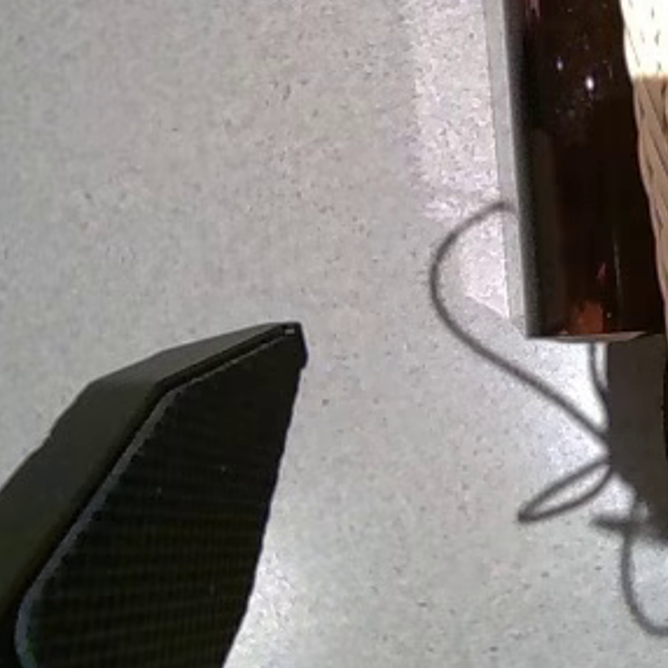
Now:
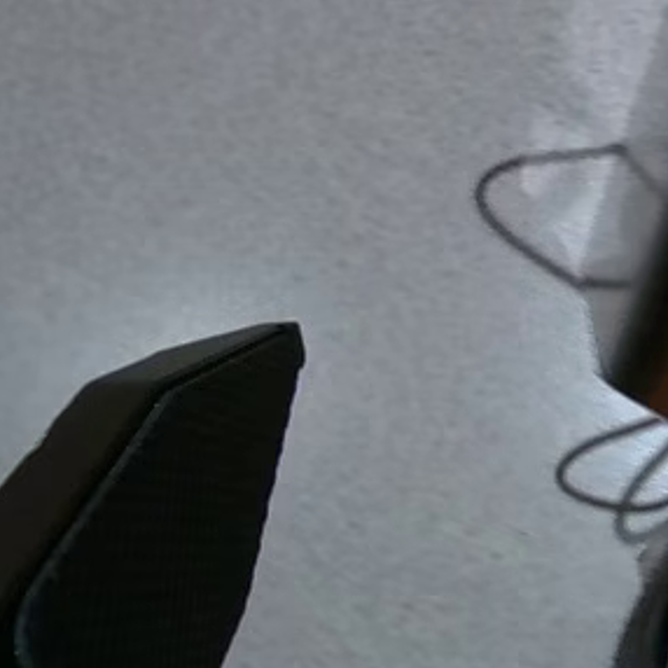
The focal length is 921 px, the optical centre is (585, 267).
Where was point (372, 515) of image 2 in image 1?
[434, 589]
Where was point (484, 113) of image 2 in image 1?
[387, 235]
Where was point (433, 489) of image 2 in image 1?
[473, 545]
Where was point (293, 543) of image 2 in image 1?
[380, 642]
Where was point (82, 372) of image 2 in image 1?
hidden
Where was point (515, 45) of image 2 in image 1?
[388, 174]
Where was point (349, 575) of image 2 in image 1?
[436, 647]
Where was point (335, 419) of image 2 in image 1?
[371, 526]
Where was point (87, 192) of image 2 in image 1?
hidden
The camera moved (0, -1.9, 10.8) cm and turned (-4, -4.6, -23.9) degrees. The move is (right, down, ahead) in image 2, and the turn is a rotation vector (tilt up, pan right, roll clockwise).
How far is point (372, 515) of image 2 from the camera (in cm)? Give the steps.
Match in image 1: (434, 589)
Lens distortion: small
Corrected for the turn = (434, 589) rotated by (4, 4.6, 23.9) degrees = (409, 446)
Shift in y = 446 - 515 = -69 px
Pixels from centre = 446 - 267 = 179 px
Depth = (focal length * move down - pixels from centre * move ahead) / shift = (921 * (-1.9) - 179 * 10.8) / (-69) = (-1749.9 - 1933.2) / (-69) = -3683.1 / (-69) = 53.4 cm
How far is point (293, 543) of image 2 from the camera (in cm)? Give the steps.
Match in image 1: (380, 642)
Lens distortion: small
Corrected for the turn = (380, 642) rotated by (4, 4.6, 23.9) degrees = (343, 470)
Shift in y = 470 - 543 = -73 px
Pixels from centre = 470 - 267 = 203 px
Depth = (focal length * move down - pixels from centre * move ahead) / shift = (921 * (-1.9) - 203 * 10.8) / (-73) = (-1749.9 - 2192.4) / (-73) = -3942.3 / (-73) = 54.0 cm
